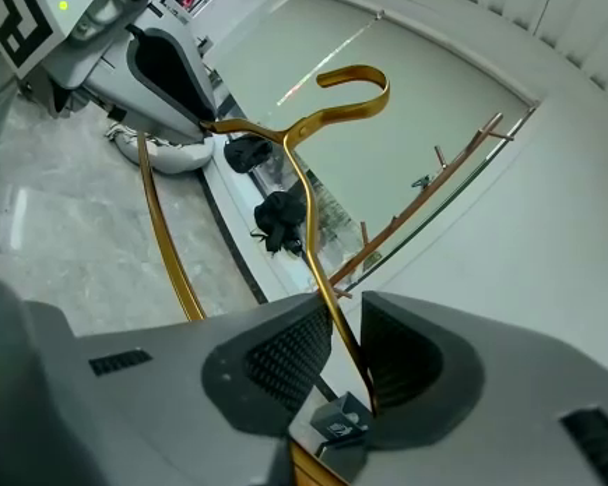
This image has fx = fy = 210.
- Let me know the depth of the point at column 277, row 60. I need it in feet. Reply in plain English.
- Looks like 6.0 feet.
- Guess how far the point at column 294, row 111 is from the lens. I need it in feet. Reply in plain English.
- The camera is 5.6 feet from the point at column 294, row 111.
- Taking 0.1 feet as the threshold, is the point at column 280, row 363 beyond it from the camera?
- yes
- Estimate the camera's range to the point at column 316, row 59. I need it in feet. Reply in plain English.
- Somewhere near 5.2 feet.
